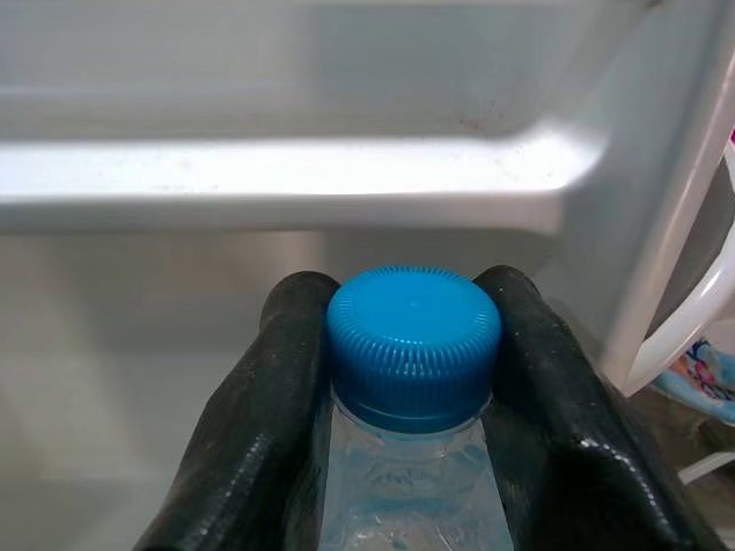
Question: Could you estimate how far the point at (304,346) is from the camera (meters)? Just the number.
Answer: 0.068

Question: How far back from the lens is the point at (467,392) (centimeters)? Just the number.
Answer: 7.3

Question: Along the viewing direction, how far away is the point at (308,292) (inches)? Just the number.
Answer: 3.2

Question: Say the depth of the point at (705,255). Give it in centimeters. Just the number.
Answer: 29.5

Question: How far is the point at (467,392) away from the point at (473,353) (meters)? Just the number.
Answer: 0.006

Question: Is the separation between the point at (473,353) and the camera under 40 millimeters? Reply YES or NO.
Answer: NO

